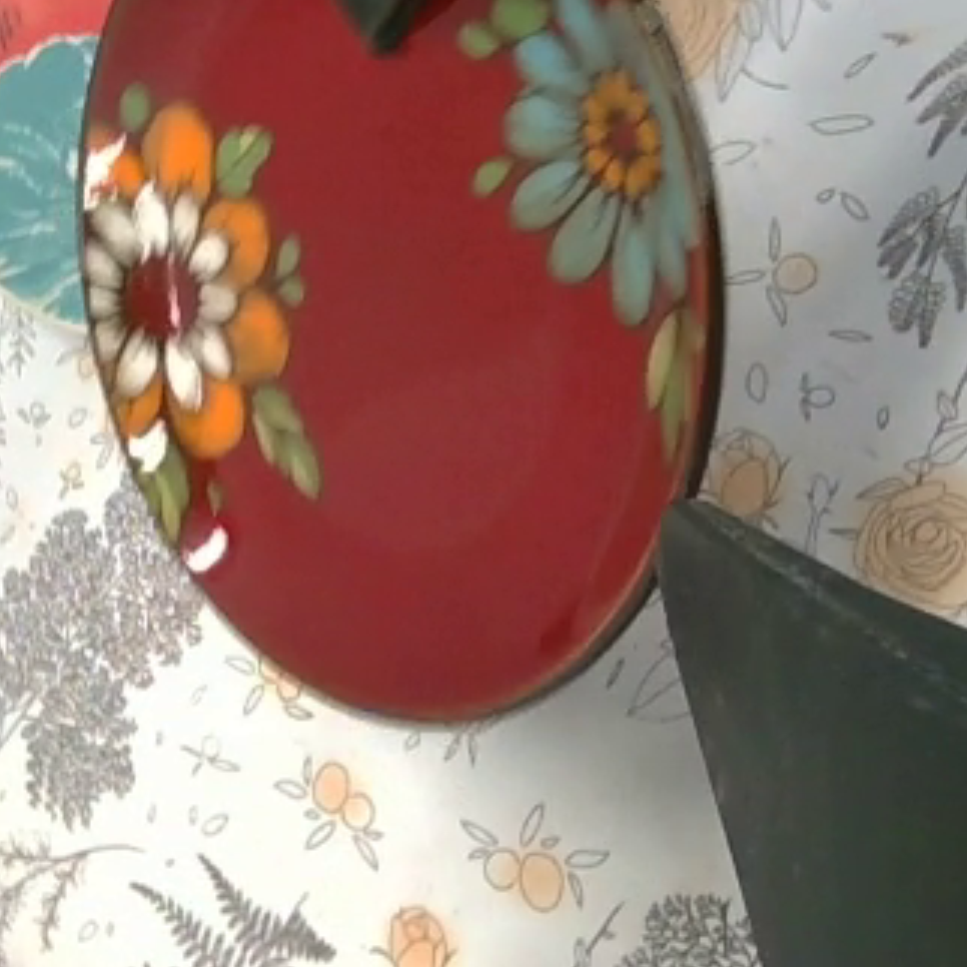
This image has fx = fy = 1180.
<question>Hey, is the small red floral plate located at (403, 304) within 0.092 meters of your fingertips right now?
[A] Yes [B] No</question>
<answer>A</answer>
